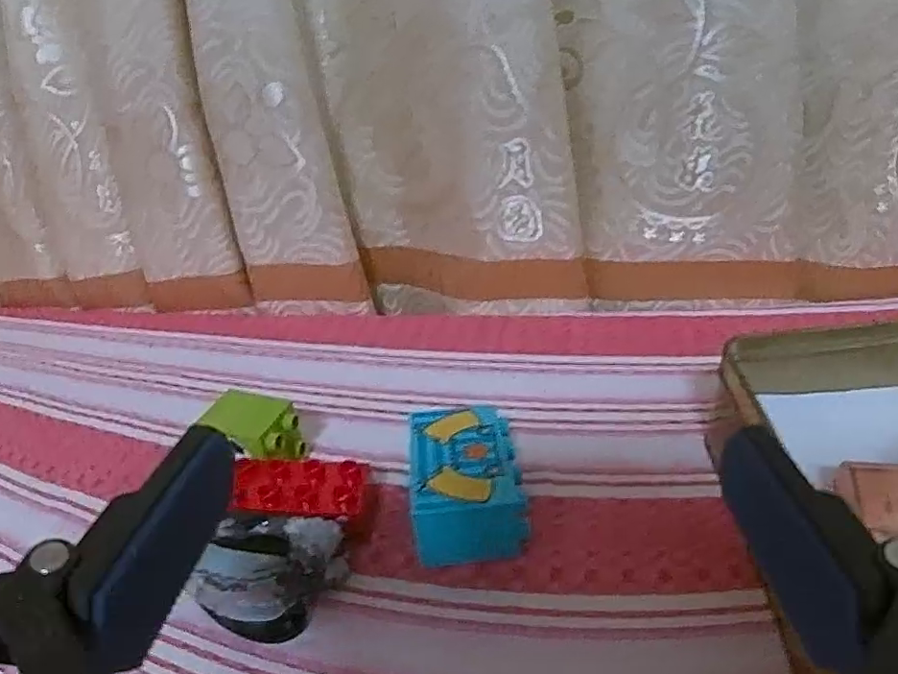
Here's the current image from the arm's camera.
(1) Reading this photo right to left, which comes first, the red studded plastic brick at pixel (287, 488) or the blue block at pixel (468, 505)?
Solution: the blue block
(2) To swap the places of the red studded plastic brick at pixel (287, 488) and the blue block at pixel (468, 505), which way in the image must the blue block at pixel (468, 505) move, left or right?
Solution: left
